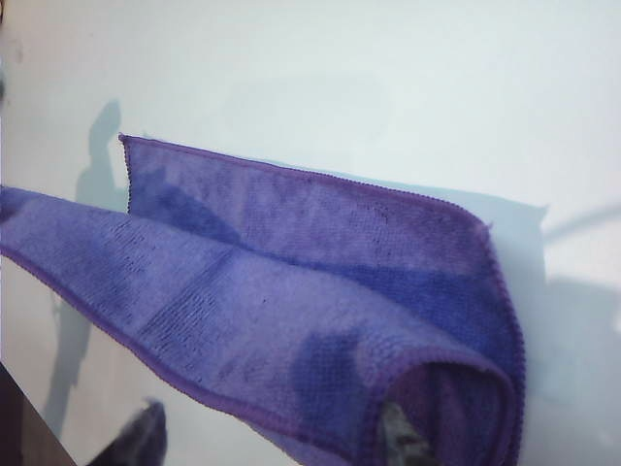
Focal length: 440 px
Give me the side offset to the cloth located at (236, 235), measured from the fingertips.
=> With respect to the gripper tips, the lateral displacement of the cloth located at (236, 235) is 4.0 cm to the left.
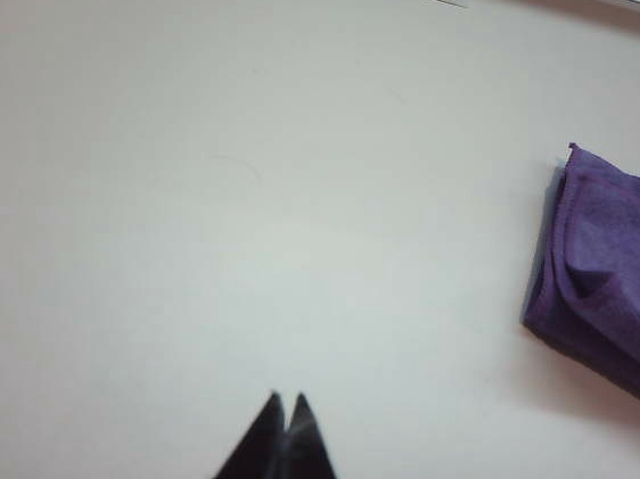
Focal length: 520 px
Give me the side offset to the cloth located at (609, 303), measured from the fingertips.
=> With respect to the gripper tips, the lateral displacement of the cloth located at (609, 303) is 11.8 cm to the right.
